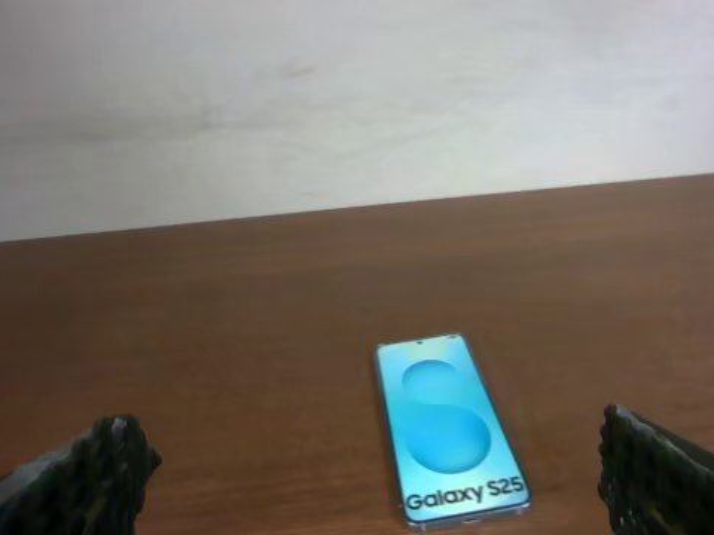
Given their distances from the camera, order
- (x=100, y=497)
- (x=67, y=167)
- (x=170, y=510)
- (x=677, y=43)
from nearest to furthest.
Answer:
1. (x=100, y=497)
2. (x=170, y=510)
3. (x=677, y=43)
4. (x=67, y=167)

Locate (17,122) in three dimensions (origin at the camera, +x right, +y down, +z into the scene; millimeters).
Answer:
(-396, -169, 577)

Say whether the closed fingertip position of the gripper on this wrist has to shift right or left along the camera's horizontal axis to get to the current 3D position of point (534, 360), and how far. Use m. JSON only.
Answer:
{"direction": "right", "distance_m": 0.128}

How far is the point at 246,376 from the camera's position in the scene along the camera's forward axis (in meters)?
0.370

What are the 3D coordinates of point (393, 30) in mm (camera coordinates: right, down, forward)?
(41, -264, 534)

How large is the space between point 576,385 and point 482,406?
72mm

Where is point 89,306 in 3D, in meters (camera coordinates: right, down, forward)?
(-0.262, 0.039, 0.485)

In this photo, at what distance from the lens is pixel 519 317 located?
39.7 cm

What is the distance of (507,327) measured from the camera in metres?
0.387

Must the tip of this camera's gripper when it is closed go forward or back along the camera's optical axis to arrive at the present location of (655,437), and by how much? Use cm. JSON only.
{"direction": "back", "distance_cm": 1.7}

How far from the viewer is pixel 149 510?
28.1 cm

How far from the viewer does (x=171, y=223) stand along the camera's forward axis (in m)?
0.646

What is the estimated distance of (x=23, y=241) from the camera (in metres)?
0.643

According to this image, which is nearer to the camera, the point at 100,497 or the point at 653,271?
the point at 100,497

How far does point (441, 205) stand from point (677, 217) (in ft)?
0.880

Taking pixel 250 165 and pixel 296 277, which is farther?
pixel 250 165

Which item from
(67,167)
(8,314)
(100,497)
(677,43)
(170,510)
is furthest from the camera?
(67,167)

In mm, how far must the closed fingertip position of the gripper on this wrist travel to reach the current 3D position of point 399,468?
201

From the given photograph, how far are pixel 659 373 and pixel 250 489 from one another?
28.2cm

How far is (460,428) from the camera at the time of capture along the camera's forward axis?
0.969 ft

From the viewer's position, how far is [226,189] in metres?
0.623

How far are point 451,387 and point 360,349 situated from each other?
85mm

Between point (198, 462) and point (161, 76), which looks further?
point (161, 76)

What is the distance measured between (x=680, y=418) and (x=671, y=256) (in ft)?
0.713

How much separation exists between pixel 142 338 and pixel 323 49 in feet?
1.180

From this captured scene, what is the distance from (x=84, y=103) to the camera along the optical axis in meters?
0.568

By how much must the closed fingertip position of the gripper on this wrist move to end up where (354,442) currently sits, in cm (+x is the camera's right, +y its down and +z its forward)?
(-0.5, 7.7, 21.0)
